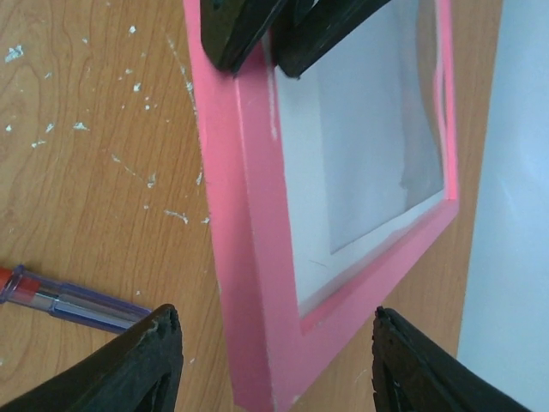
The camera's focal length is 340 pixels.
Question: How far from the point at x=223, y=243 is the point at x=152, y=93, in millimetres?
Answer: approx. 184 mm

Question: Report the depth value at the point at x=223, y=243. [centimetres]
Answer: approx. 11.0 cm

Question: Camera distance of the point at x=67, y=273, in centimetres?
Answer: approx. 22.4 cm

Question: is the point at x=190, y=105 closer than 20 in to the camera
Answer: yes

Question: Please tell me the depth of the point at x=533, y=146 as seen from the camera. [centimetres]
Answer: approx. 49.4 cm

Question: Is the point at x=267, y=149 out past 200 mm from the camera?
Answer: no

